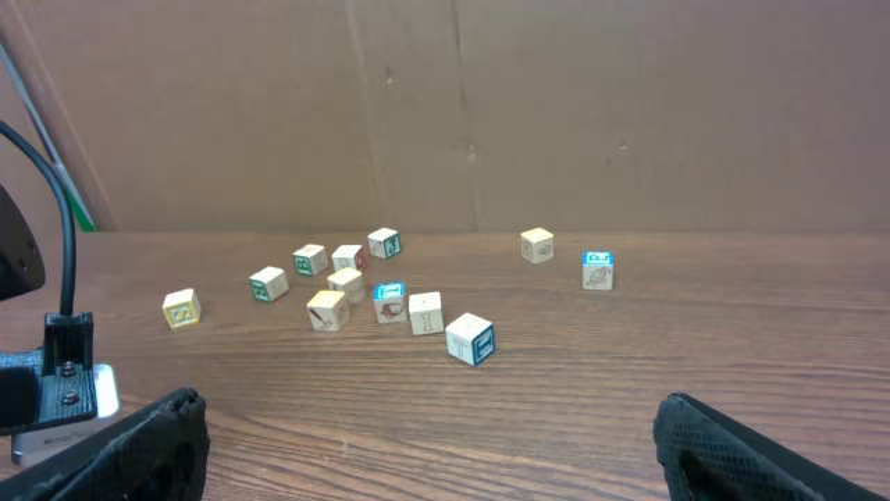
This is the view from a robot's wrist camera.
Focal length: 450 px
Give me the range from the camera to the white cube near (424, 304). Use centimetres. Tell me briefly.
The white cube near (424, 304) sits 43.7 cm from the camera.
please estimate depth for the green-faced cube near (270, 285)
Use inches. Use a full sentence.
The range from the camera to the green-faced cube near (270, 285) is 21.1 in.
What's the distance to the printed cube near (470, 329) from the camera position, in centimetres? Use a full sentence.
From the viewpoint of this photo, the printed cube near (470, 329) is 39.0 cm away.
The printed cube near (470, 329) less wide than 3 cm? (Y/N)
N
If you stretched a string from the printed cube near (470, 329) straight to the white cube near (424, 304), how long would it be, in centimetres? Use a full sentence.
The printed cube near (470, 329) and the white cube near (424, 304) sit about 6.4 cm from each other.
